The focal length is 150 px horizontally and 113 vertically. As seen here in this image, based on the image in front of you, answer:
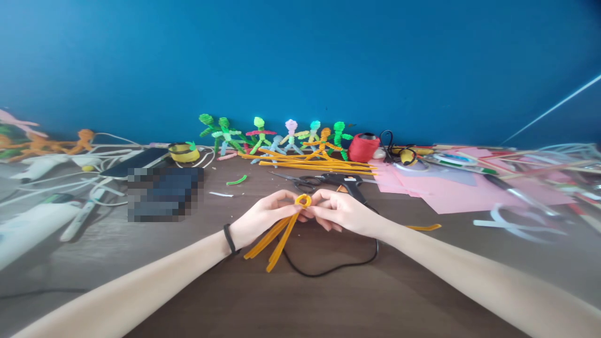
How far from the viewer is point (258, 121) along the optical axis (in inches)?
15.00

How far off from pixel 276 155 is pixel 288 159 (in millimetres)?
36

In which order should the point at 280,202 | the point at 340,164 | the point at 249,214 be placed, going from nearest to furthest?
the point at 249,214
the point at 280,202
the point at 340,164

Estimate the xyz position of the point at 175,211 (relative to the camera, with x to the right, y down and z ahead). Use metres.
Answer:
(-0.237, 0.107, 0.296)

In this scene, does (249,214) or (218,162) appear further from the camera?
(218,162)

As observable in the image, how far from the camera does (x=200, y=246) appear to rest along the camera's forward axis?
0.571 feet

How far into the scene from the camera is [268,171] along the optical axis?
384 millimetres

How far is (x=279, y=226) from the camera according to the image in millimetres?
222

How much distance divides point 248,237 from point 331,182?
21.7 cm

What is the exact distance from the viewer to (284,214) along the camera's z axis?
0.203 meters

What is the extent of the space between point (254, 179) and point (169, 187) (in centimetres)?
16.6

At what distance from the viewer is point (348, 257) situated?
0.214 m

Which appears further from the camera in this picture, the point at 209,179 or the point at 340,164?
the point at 340,164

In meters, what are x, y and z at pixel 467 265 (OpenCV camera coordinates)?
(0.192, 0.141, 0.167)

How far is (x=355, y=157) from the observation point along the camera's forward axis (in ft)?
1.348

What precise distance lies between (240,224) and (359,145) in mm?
351

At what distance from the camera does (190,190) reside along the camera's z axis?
1.050ft

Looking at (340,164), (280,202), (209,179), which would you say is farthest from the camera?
(340,164)

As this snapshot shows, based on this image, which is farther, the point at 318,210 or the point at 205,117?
the point at 205,117

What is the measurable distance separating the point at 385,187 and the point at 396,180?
0.157ft

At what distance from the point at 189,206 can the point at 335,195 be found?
0.970 ft

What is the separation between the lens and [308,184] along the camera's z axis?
0.341m

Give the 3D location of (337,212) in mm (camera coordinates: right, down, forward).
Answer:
(58, 78, 206)
